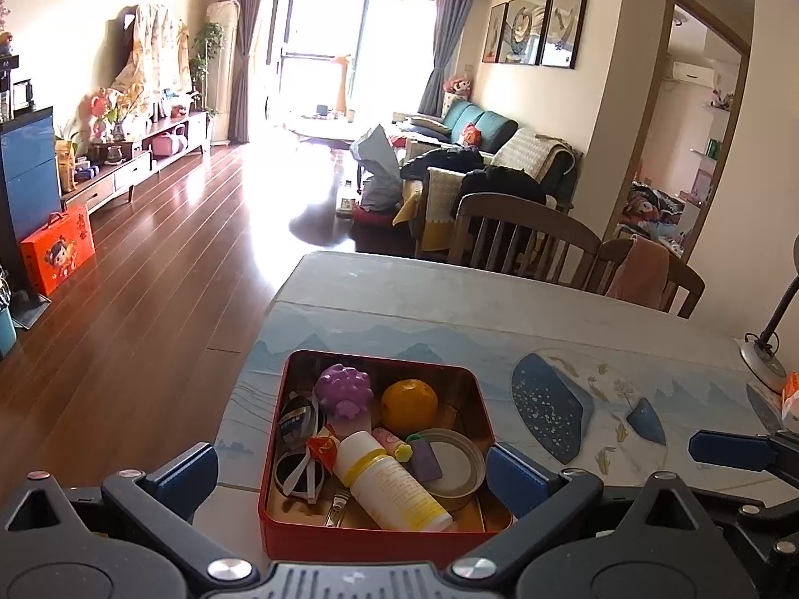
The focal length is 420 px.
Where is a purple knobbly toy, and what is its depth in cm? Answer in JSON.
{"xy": [343, 391], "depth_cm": 35.3}
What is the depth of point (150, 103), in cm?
270.5
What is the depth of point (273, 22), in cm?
353.0
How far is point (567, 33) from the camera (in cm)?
177.9
